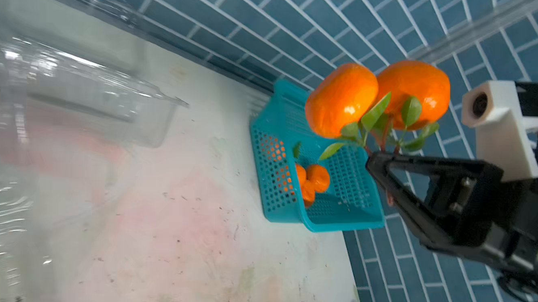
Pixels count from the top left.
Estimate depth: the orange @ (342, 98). Somewhere near 9.0 in.
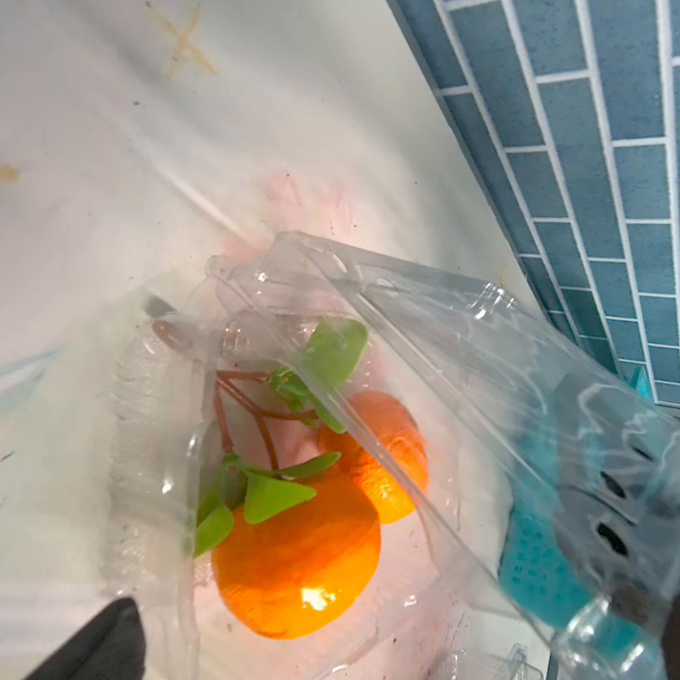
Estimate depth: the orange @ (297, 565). Somewhere near 7.0 in.
